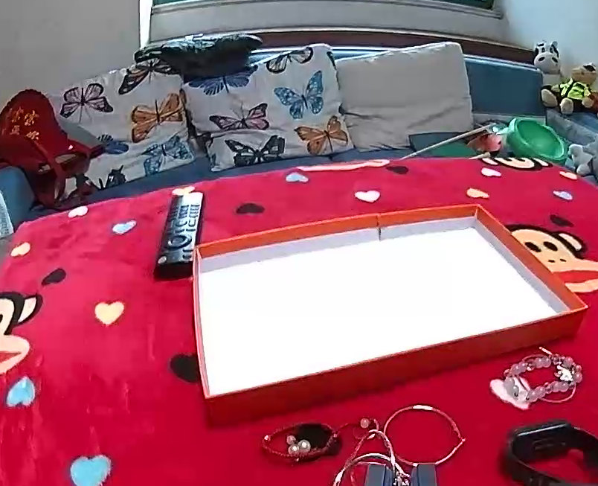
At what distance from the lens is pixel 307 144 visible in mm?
1713

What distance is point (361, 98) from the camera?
1.84 m

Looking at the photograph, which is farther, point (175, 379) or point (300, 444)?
point (175, 379)

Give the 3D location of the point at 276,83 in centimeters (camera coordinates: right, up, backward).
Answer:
(-11.3, 63.2, -174.3)

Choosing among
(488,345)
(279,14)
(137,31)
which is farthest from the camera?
(279,14)

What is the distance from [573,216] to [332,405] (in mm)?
453

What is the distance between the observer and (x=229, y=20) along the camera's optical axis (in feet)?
7.48

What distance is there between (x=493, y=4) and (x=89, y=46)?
2.43 meters

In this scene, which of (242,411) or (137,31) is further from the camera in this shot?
(137,31)

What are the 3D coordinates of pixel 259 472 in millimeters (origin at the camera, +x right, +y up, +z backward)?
(-28, -133, -248)

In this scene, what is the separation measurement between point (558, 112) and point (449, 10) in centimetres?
105.0

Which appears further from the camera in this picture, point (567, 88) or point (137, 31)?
point (567, 88)

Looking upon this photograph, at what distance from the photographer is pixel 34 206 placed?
4.781 ft

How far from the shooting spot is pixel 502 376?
0.30 metres

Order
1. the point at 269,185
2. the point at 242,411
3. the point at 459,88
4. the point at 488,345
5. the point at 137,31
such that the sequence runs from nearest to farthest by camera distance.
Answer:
1. the point at 242,411
2. the point at 488,345
3. the point at 269,185
4. the point at 137,31
5. the point at 459,88

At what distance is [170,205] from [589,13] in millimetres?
2390

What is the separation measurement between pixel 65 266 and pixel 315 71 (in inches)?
59.36

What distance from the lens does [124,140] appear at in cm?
164.5

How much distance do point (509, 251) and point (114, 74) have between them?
1.67 meters

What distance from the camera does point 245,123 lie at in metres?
1.72

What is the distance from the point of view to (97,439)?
274 millimetres

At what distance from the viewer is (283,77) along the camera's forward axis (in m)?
1.75

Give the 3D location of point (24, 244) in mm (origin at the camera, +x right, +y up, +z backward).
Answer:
(-369, 23, -535)
